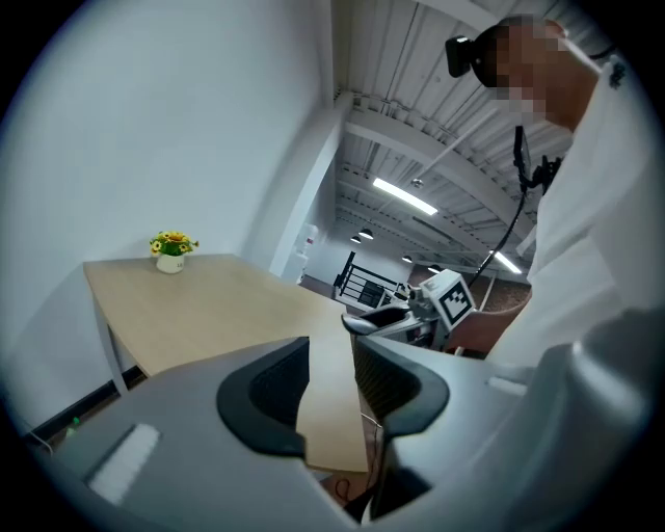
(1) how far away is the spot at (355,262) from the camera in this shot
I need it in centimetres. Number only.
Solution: 443.8
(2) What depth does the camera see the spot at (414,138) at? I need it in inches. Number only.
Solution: 58.5
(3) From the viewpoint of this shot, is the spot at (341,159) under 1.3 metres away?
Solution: no
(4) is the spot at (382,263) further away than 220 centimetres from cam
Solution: yes
